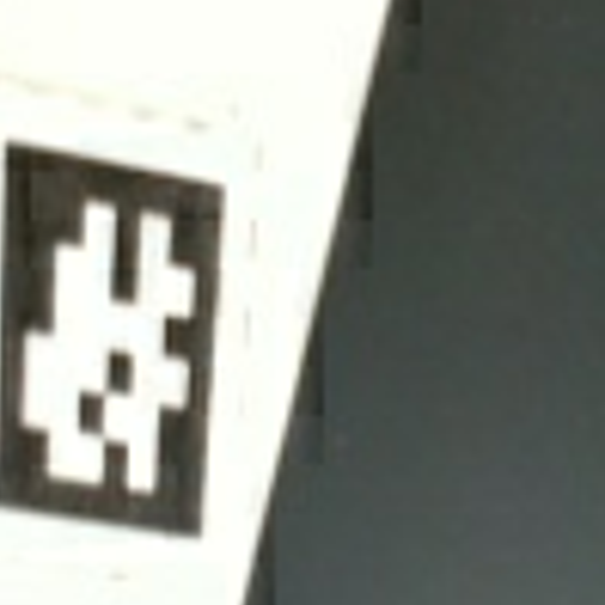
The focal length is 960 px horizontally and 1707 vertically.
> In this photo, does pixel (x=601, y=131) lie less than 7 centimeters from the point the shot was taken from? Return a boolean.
false
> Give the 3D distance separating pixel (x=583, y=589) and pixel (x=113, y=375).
7.6 centimeters
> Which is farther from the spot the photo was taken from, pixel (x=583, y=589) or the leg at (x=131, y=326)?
pixel (x=583, y=589)
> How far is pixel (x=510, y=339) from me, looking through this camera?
13.0 centimeters
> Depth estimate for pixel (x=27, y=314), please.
8.9 centimeters
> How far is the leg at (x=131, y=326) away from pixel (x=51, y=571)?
1.6 centimeters
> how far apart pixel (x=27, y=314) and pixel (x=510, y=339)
6.8 centimeters
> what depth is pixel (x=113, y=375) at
9.0 centimeters
